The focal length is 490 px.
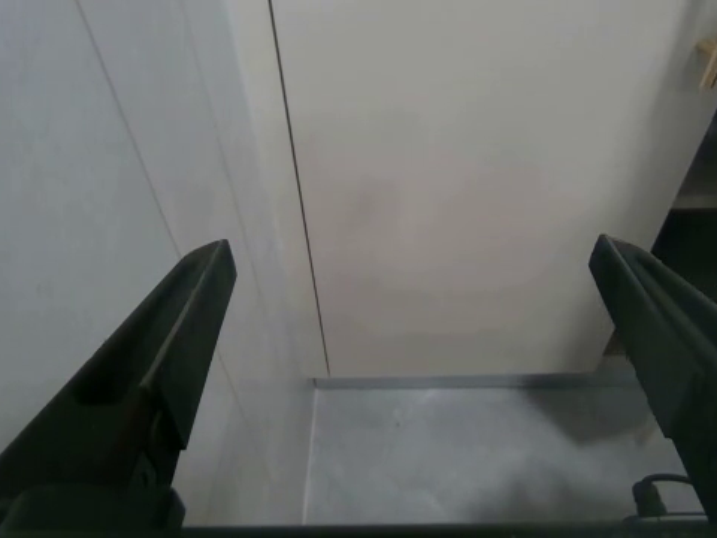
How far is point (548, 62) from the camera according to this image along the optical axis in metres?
0.388

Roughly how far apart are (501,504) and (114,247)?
2.098ft

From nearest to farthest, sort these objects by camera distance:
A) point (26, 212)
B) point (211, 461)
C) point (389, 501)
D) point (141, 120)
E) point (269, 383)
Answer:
point (26, 212) → point (141, 120) → point (211, 461) → point (269, 383) → point (389, 501)

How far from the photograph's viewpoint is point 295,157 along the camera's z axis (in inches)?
17.84

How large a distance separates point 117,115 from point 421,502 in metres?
0.632

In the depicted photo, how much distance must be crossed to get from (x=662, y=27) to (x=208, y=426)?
456 millimetres

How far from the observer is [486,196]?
484 mm

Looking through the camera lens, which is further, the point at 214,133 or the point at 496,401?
the point at 496,401

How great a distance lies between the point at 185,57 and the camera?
1.000ft

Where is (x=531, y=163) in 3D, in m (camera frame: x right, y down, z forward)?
(0.164, -0.100, 0.457)

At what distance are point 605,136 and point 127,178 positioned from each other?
1.308 feet

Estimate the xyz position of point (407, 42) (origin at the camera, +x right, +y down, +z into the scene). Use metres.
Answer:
(0.038, -0.176, 0.377)

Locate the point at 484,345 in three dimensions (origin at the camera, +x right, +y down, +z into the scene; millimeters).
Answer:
(175, 107, 664)

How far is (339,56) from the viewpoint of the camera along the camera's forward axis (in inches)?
15.14

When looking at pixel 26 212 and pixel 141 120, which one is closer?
pixel 26 212

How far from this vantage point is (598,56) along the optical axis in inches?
15.12

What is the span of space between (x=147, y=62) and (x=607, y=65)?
1.135 ft

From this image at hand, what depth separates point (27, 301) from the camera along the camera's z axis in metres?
0.179

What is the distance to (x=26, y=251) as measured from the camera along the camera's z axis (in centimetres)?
17.8

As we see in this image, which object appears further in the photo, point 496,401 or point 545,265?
point 496,401

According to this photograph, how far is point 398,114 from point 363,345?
0.344 meters

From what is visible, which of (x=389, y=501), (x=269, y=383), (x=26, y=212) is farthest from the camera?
(x=389, y=501)

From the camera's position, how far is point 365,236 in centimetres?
52.2
